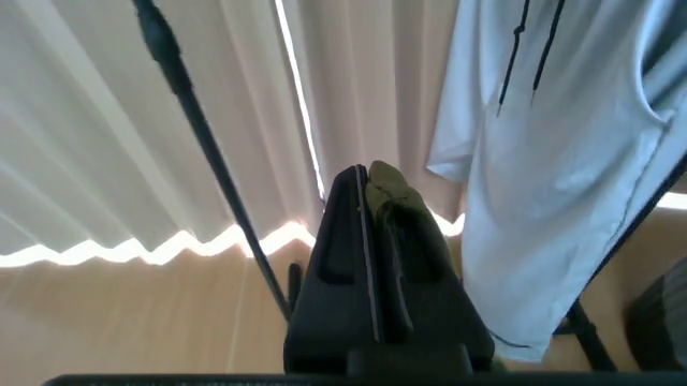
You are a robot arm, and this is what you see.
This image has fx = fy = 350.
Prompt: is the camera less than 0.6 metres away from the point at [570, 167]
Response: Yes.

Prompt: is the camera less than 0.6 metres away from the point at [29, 326]
Response: No.

Prompt: is the camera less than 1.2 metres away from the point at [225, 17]
Response: Yes.

Prompt: is the camera less than 0.3 metres away from the point at [75, 31]
Response: No.

